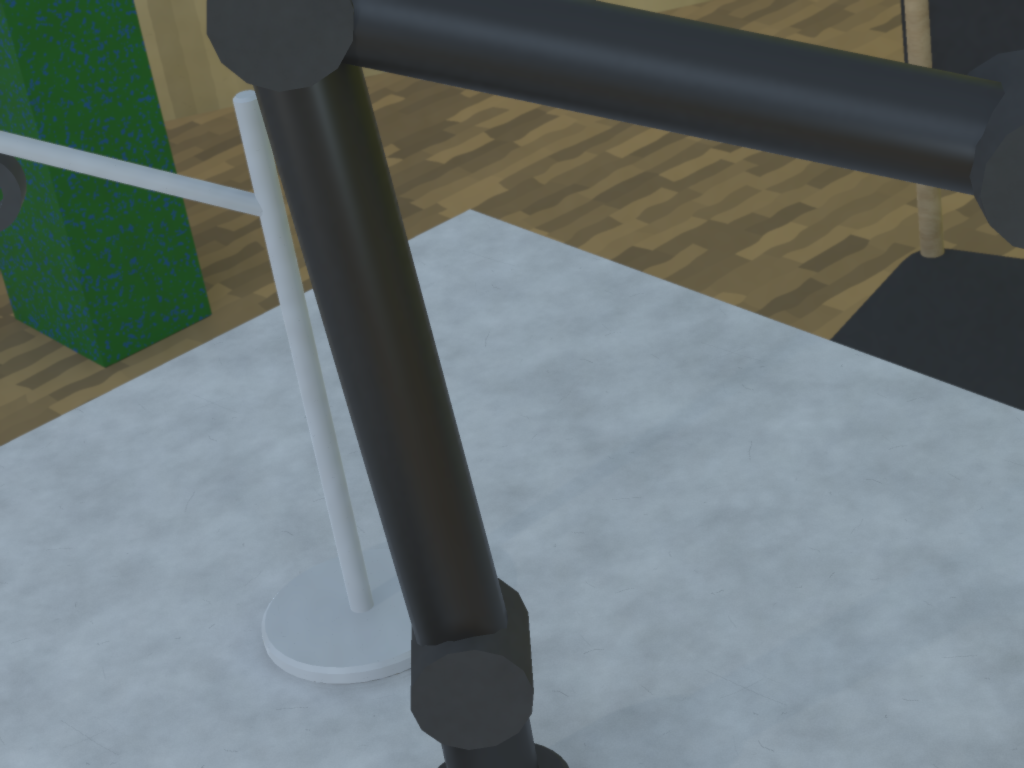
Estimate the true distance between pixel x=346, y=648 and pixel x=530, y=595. 0.13m
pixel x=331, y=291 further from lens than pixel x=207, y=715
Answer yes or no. No
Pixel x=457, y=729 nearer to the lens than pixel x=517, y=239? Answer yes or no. Yes
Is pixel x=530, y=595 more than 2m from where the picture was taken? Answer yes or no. No
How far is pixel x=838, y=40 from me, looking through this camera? 4.43m
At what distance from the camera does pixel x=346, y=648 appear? 1.41m
